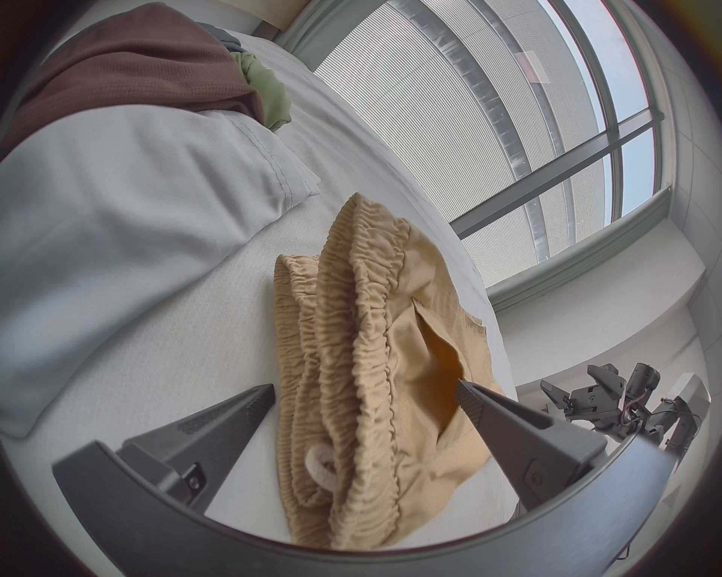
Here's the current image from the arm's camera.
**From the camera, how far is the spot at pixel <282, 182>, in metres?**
0.114 metres

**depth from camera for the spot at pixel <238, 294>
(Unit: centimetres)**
9.1 centimetres

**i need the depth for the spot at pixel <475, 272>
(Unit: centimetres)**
109.5 centimetres

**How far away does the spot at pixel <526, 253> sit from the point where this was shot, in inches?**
52.6 inches

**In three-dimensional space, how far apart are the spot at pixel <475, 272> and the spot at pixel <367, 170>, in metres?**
1.046 metres

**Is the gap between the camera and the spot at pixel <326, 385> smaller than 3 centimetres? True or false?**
False

